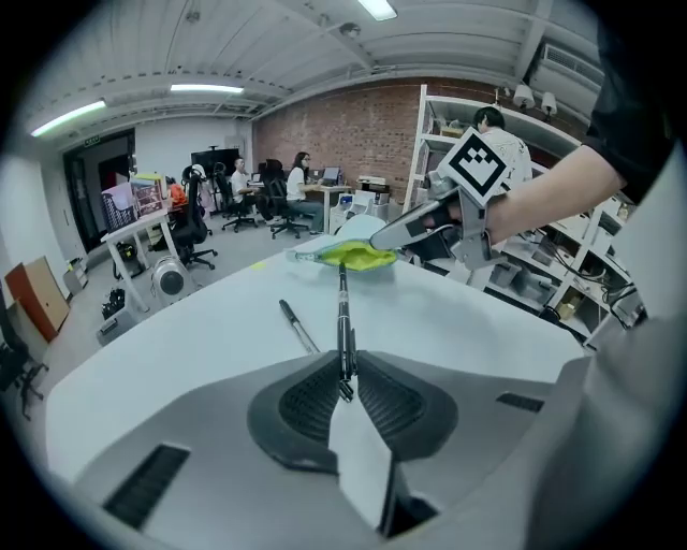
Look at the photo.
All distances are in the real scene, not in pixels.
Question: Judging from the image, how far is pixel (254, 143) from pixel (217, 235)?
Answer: They're about 303.3 centimeters apart.

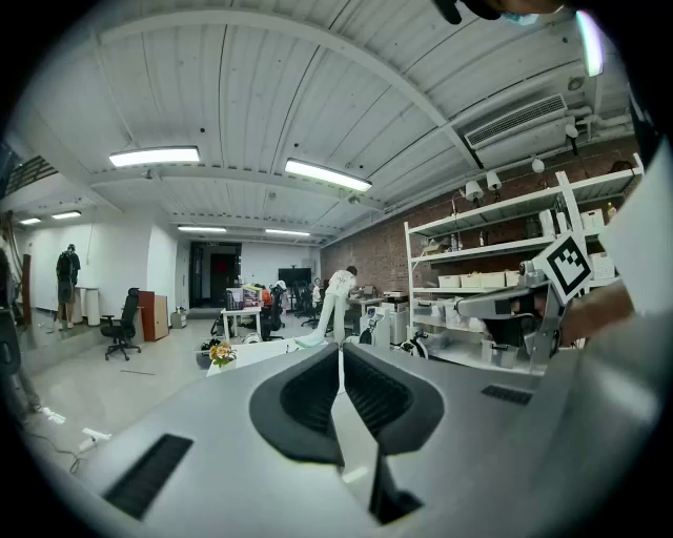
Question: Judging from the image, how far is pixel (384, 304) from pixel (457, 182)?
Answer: They're about 236.0 centimeters apart.

